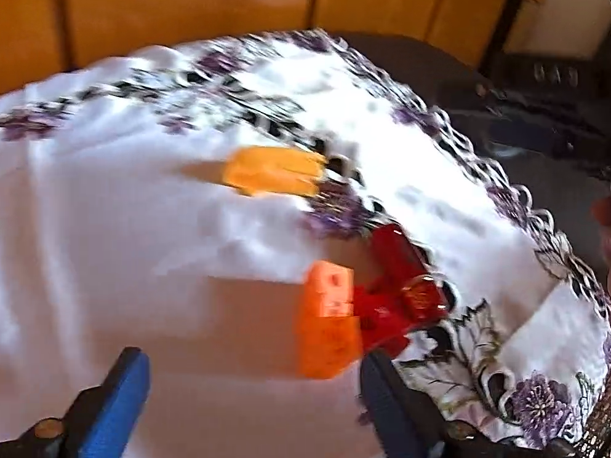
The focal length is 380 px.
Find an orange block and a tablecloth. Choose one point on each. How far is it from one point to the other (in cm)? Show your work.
Orange block: pixel (327, 327), depth ≈ 17.6 cm
Tablecloth: pixel (40, 254), depth ≈ 21.3 cm
Difference in the image plane ≈ 17.3 cm
Depth difference = 21.3 - 17.6 = 3.7 cm
Straight-line distance = √(difference in the image plane² + depth difference²) = √(17.3² + 3.7²) = 17.7 cm
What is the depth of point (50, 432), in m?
0.069
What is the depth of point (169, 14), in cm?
41.7
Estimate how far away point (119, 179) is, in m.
0.262
